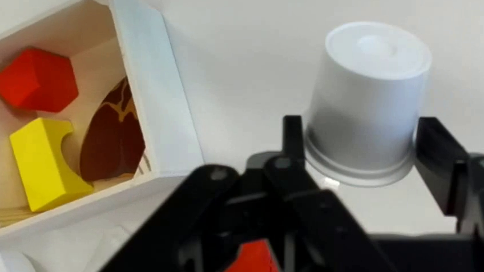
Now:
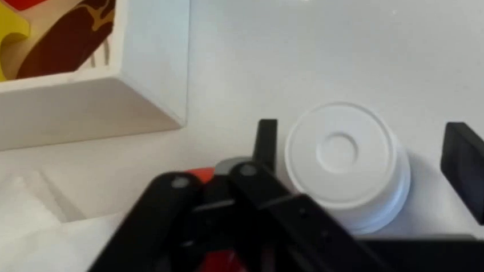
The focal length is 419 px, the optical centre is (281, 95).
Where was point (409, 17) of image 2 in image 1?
hidden
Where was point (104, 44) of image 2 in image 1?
[143, 156]
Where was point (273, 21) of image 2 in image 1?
[245, 78]
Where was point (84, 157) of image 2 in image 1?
[146, 209]
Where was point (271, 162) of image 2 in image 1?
on the gripper
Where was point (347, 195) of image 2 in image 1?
hidden
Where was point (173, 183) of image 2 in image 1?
on the gripper
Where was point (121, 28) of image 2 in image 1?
[150, 142]
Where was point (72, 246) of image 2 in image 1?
out of view
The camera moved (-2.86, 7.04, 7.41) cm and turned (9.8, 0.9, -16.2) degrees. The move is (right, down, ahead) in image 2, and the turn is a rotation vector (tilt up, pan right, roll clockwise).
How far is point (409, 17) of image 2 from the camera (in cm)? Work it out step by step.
Same point in image 1: hidden, so can't triangulate
Depth by eye ≈ 21.0 cm
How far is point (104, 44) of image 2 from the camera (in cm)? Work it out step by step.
Same point in image 1: (143, 156)
Lens distortion: small
Corrected for the turn = (143, 156) rotated by (-9.8, -0.9, 16.2) degrees = (109, 187)
Parallax in y = 187 - 44 = 143 px
Pixels from centre = 187 - 95 = 92 px
Depth = (focal length × move down - pixels from centre × move ahead) / parallax = (419 × 7.04 - 92 × 7.41) / 143 = (2949.76 - 681.72) / 143 = 2268.04 / 143 = 15.9 cm
